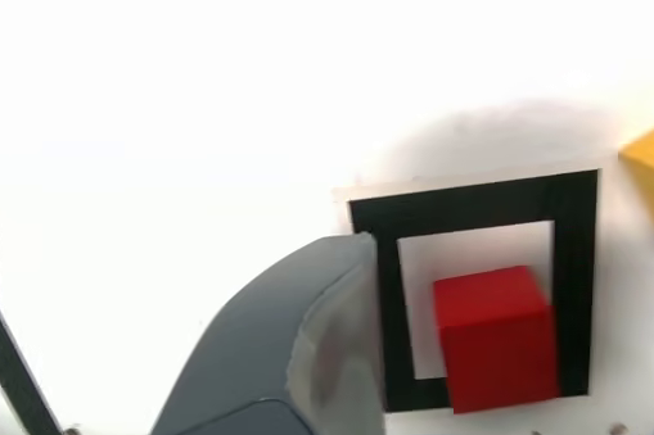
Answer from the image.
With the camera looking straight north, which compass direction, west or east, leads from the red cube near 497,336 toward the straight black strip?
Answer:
west
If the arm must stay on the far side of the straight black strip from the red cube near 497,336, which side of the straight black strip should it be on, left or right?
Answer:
left
